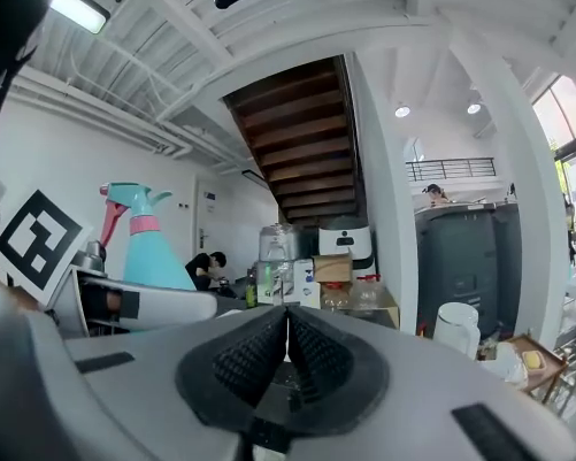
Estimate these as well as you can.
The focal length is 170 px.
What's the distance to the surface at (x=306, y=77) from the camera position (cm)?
134.4 centimetres, roughly.
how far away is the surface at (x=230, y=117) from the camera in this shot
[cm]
Estimated at 180.2 centimetres.
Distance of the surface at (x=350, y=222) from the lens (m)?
1.619 metres, roughly.
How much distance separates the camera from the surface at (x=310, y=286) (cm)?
About 71.2 centimetres from the camera.
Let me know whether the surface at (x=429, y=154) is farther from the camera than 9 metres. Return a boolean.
false
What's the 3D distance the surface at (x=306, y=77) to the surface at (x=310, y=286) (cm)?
Close to 184.3 centimetres.
